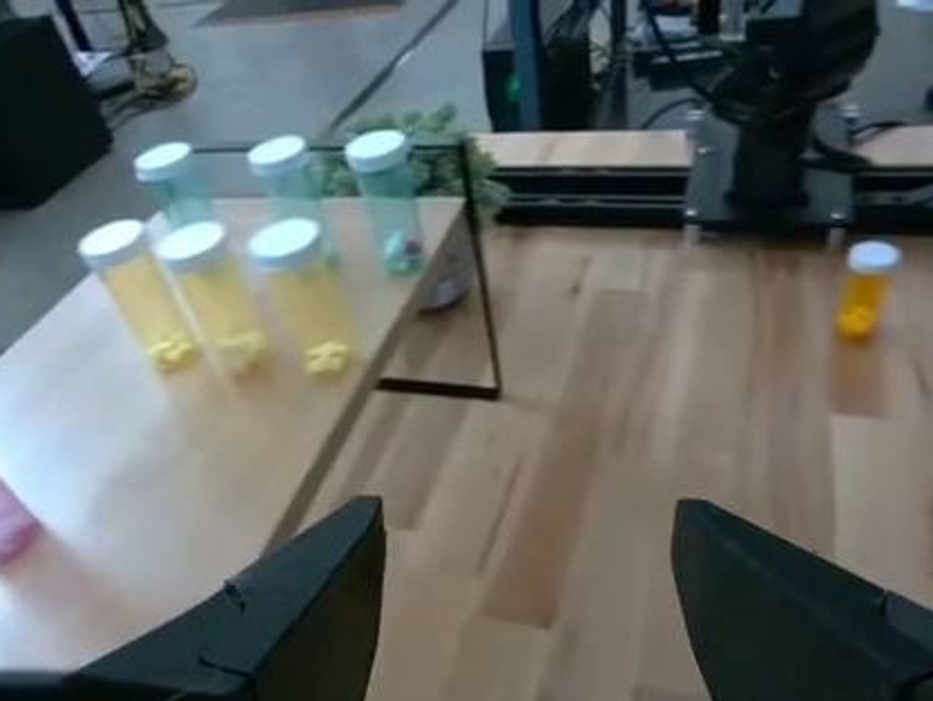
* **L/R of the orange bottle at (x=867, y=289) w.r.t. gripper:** right
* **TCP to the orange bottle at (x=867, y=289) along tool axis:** 0.36 meters
